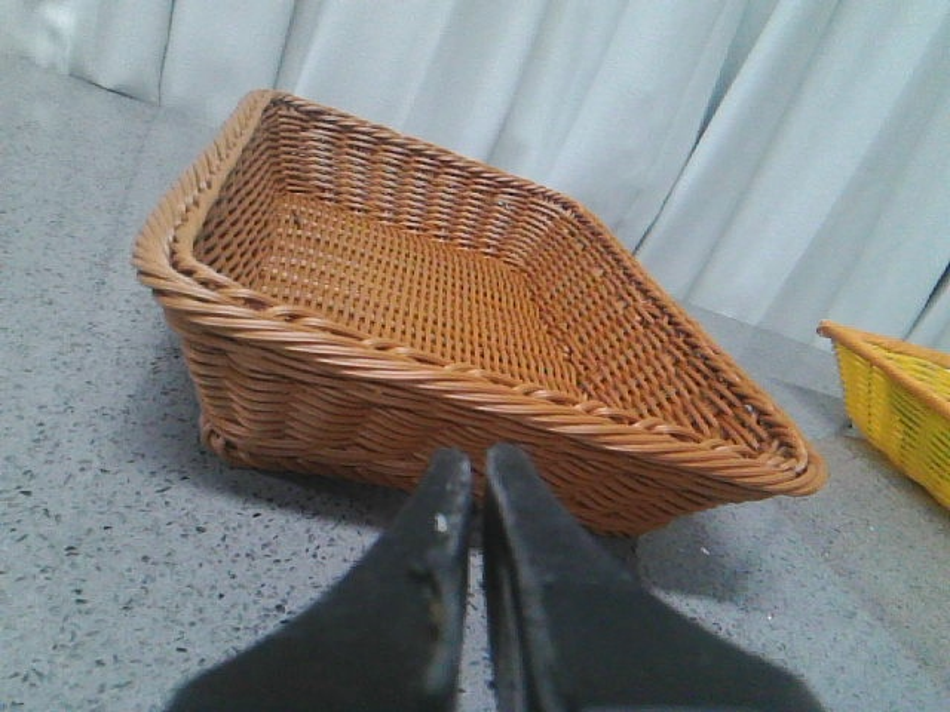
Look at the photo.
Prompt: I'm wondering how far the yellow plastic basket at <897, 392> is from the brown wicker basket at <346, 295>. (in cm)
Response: 36.5 cm

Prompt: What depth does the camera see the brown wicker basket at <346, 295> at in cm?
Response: 36.5 cm

